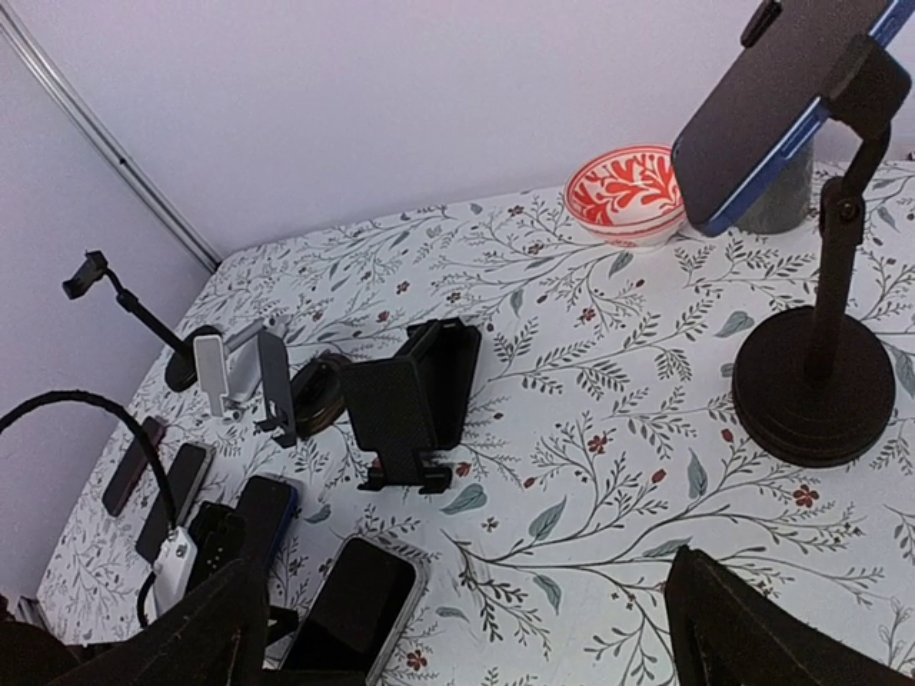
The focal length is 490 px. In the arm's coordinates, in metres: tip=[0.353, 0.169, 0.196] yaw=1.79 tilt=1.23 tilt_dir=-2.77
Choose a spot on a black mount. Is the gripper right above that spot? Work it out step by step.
Black mount: pixel (303, 406)
Going straight down, the gripper lands at: (612, 652)
Offset right in the picture ≈ -0.243 m
Offset up in the picture ≈ 0.235 m
Picture right, in the arm's axes = (cos(yaw), sin(yaw)) = (cos(1.79), sin(1.79)) = (-0.217, 0.976)
Picture up, in the arm's axes = (-sin(yaw), cos(yaw)) = (-0.976, -0.217)
Move = offset right × picture right + offset up × picture up = -0.243 × (-0.217, 0.976) + 0.235 × (-0.976, -0.217) = (-0.177, -0.288) m
New position = tip + move = (0.353, 0.169) + (-0.177, -0.288) = (0.176, -0.119) m
Distance to move = √((-0.177)² + (-0.288)²) = 0.338 m
Lined up (within 0.02 m)? 0.338 ≥ 0.02, so no
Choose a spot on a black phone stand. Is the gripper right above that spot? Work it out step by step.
Black phone stand: pixel (408, 399)
Going straight down, the gripper lands at: (612, 652)
Offset right in the picture ≈ -0.099 m
Offset up in the picture ≈ 0.169 m
Picture right, in the arm's axes = (cos(yaw), sin(yaw)) = (cos(1.79), sin(1.79)) = (-0.217, 0.976)
Picture up, in the arm's axes = (-sin(yaw), cos(yaw)) = (-0.976, -0.217)
Move = offset right × picture right + offset up × picture up = -0.099 × (-0.217, 0.976) + 0.169 × (-0.976, -0.217) = (-0.143, -0.133) m
New position = tip + move = (0.353, 0.169) + (-0.143, -0.133) = (0.210, 0.036) m
Distance to move = √((-0.143)² + (-0.133)²) = 0.195 m
Lined up (within 0.02 m)? 0.195 ≥ 0.02, so no
